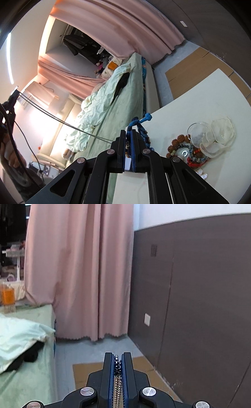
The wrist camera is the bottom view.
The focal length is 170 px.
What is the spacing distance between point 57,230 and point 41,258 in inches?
10.87

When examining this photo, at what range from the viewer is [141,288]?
5.261 feet

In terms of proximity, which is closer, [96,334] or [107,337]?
[96,334]

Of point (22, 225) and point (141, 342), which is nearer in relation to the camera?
point (141, 342)

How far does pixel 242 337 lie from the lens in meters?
0.641

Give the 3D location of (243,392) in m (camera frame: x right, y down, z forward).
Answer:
(0.555, 0.394, 0.594)

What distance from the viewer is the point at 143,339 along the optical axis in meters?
1.588

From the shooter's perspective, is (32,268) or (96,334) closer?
(32,268)

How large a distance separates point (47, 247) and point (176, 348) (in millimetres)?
1291

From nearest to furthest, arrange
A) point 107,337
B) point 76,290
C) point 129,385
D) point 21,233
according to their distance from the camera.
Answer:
point 129,385, point 76,290, point 107,337, point 21,233

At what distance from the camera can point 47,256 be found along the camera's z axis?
1.326 m

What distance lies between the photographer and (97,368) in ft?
4.394

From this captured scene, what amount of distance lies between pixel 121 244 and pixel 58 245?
57.7cm

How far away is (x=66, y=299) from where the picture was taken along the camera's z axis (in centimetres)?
151.1

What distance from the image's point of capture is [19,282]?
1.414 metres

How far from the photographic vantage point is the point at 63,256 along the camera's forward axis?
4.653 ft

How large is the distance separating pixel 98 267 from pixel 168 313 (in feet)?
2.474

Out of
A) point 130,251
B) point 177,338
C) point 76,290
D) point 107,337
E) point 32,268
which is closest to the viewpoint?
point 177,338

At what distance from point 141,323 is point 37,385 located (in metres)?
1.180

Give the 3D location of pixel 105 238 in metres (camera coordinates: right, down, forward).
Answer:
(-0.175, -0.603, 1.460)

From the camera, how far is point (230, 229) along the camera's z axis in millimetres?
662

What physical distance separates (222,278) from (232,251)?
0.148 meters

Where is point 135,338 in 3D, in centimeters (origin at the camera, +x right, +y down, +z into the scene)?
(10.5, 33.8, 175.3)
